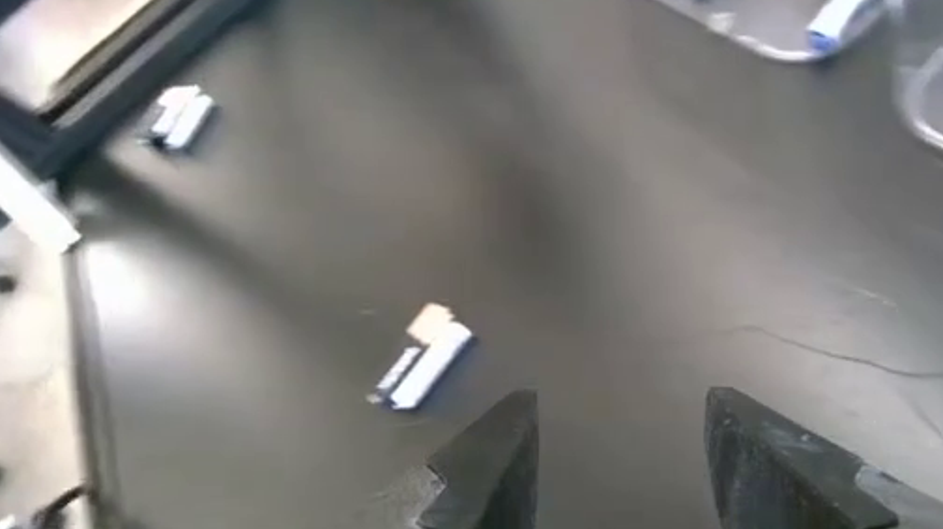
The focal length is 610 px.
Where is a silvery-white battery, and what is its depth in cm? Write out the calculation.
Pixel: (438, 335)
Edges: (382, 405), (453, 316)
Apparent size = sqrt((453 - 382)**2 + (405 - 316)**2) = 114 px
Physical size ~ 4.9 cm
Depth = focal length * physical size / apparent size = 610 * 4.9 / 114 = 26.2 cm
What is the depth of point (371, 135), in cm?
36.7
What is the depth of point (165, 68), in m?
0.501
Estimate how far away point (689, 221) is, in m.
0.256
